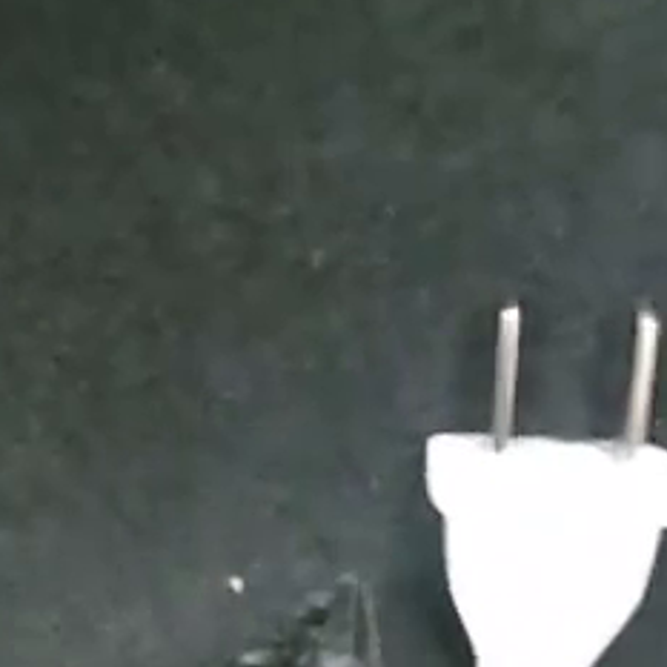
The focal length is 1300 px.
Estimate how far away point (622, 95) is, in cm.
11.3
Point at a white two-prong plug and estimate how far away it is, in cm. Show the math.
Pixel: (553, 522)
Endpoints: (449, 569), (658, 537)
Apparent size = sqrt((658 - 449)^2 + (569 - 537)^2) = 211 px
Actual size ≈ 2.0 cm
Distance from the camera = focal length * actual size / apparent size = 1300 * 2.0 / 211 = 12.3 cm
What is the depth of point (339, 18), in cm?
10.8
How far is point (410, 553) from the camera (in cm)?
12.5
